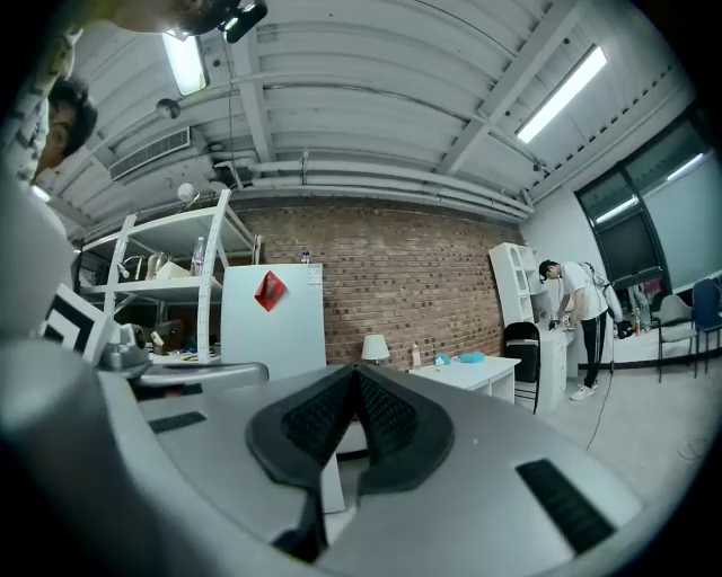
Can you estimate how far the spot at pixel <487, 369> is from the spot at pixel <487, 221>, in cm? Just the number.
211.3
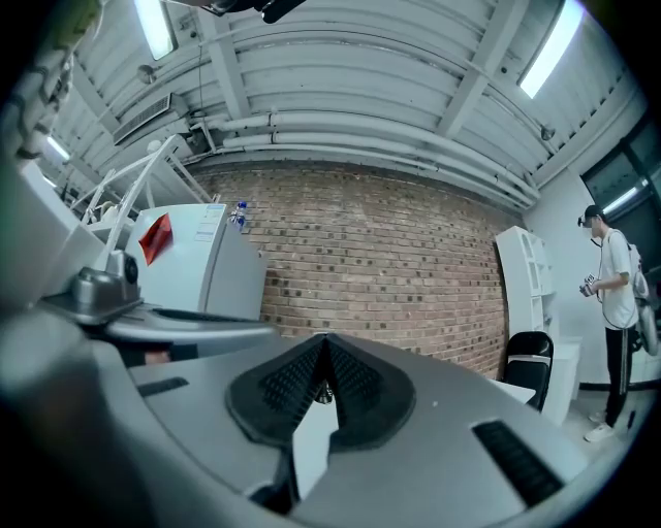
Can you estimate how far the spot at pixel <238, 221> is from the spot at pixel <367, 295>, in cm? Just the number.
83.7
